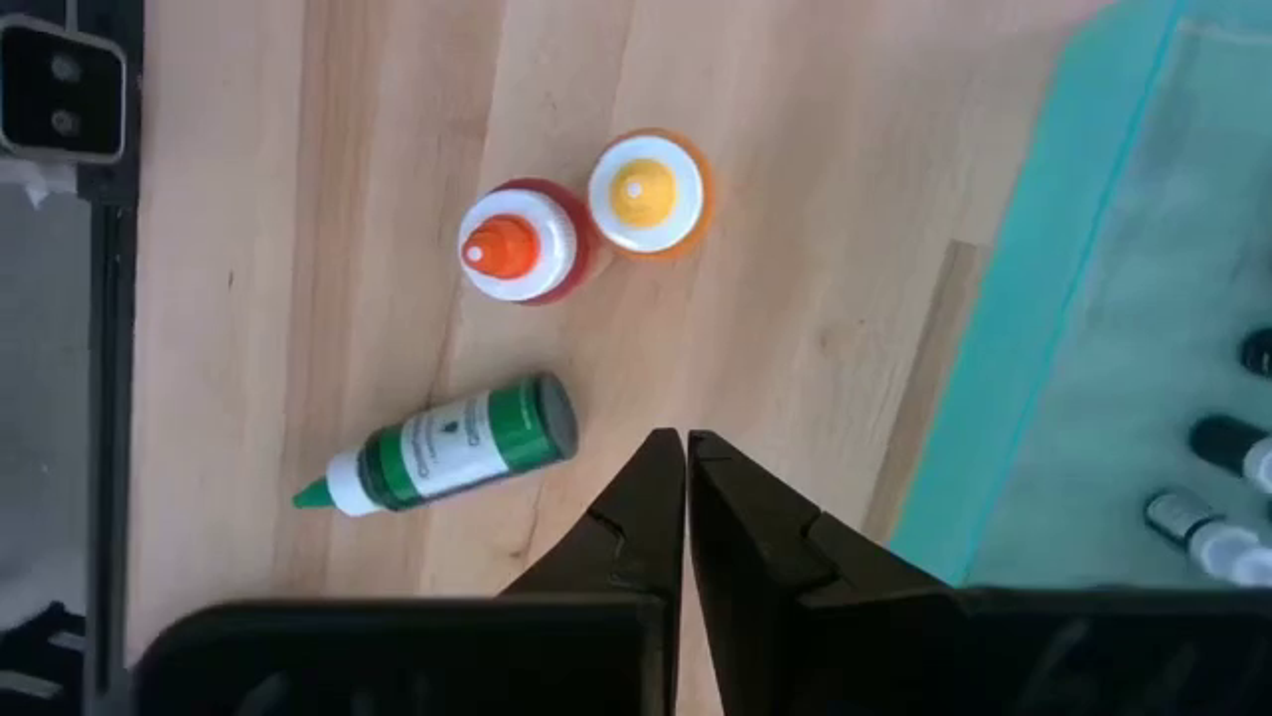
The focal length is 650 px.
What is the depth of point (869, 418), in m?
0.25
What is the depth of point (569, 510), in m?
0.28
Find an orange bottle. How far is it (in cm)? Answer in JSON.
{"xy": [521, 245], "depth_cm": 15.1}
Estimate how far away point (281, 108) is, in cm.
25.1
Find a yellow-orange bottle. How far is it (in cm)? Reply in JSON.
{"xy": [646, 191], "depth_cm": 14.5}
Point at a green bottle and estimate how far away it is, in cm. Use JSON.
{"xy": [448, 448], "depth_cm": 23.8}
